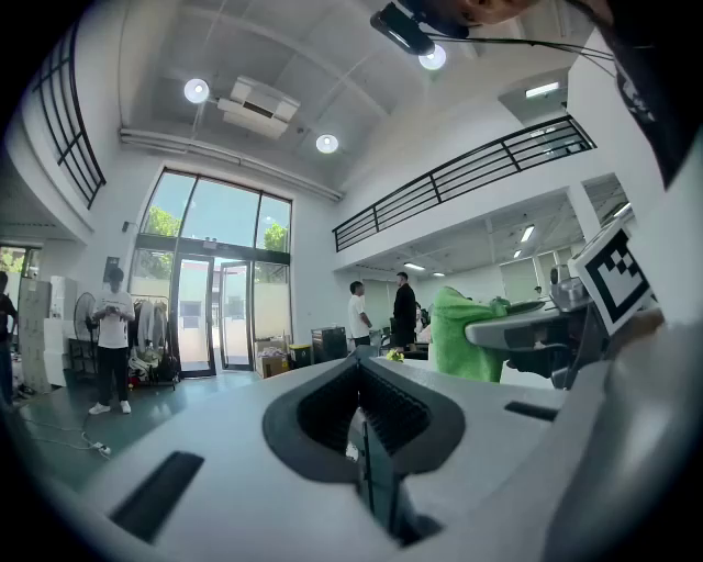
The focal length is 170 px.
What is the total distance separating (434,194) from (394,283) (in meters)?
4.534

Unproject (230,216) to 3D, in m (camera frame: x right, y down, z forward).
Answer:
(-2.850, -1.447, 3.177)

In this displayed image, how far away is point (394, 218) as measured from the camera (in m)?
3.500

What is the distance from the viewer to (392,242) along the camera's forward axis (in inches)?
128.62

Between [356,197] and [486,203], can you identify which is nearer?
[486,203]

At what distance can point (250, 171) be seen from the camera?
333.9 centimetres

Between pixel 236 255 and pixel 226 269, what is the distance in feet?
1.226

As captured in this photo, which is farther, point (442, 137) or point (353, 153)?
point (353, 153)

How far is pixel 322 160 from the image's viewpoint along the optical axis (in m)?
4.410

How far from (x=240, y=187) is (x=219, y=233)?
54.51 inches

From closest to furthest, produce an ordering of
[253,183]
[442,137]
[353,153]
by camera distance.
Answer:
1. [442,137]
2. [253,183]
3. [353,153]

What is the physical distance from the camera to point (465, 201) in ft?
7.442

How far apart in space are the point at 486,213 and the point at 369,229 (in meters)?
2.459

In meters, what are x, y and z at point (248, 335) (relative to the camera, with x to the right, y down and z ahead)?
(-2.188, 1.168, 3.029)

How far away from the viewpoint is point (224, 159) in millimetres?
2732

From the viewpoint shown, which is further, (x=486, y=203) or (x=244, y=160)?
(x=244, y=160)

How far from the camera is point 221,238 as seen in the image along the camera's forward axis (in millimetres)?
2986

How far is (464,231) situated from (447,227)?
93.9 cm

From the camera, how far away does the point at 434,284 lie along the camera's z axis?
7293 millimetres

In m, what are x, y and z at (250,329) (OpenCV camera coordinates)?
(-2.156, 1.060, 3.080)

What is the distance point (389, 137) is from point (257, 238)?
168.43 inches

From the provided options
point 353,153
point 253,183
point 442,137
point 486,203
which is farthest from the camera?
point 353,153

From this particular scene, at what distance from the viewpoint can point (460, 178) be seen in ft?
8.222
